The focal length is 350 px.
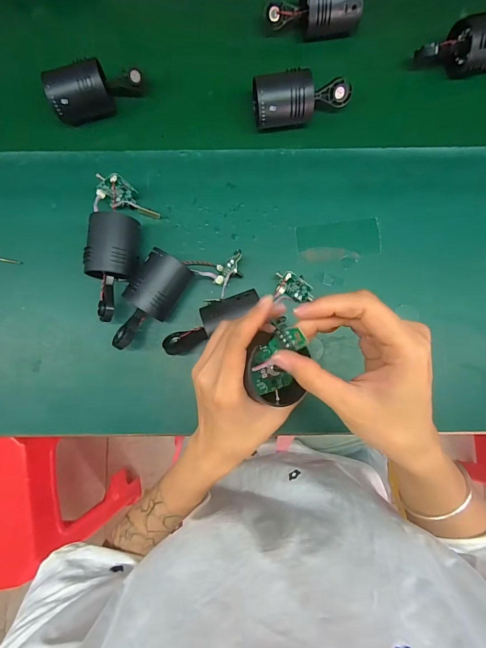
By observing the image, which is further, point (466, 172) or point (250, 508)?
point (466, 172)

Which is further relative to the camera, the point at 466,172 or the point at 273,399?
the point at 466,172

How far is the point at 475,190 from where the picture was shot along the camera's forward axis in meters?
0.437

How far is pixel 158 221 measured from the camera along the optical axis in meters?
0.433

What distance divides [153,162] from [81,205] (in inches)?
4.19

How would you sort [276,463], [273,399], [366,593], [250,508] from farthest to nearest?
[276,463] → [250,508] → [273,399] → [366,593]

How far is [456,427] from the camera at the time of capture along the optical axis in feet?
1.391

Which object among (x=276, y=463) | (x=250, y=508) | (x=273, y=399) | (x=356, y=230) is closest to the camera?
(x=273, y=399)

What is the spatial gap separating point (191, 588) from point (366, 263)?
0.365 m

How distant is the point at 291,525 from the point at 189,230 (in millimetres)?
331

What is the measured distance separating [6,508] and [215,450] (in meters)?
0.623

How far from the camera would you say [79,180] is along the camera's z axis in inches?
17.87

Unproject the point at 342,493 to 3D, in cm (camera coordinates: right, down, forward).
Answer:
(8.8, 15.0, 31.4)

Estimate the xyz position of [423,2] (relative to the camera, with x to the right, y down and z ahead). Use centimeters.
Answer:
(41.2, -73.4, 80.9)

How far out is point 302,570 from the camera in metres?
0.236

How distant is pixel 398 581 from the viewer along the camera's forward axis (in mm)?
222

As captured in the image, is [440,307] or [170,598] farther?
[440,307]

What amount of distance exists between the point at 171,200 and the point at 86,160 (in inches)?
5.04

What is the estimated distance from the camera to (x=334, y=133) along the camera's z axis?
0.938 meters

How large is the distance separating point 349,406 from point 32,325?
1.267 ft

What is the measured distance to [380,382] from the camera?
0.210 meters

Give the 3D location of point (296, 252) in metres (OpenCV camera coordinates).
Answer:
(0.066, -0.087, 0.434)

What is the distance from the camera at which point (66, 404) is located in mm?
425
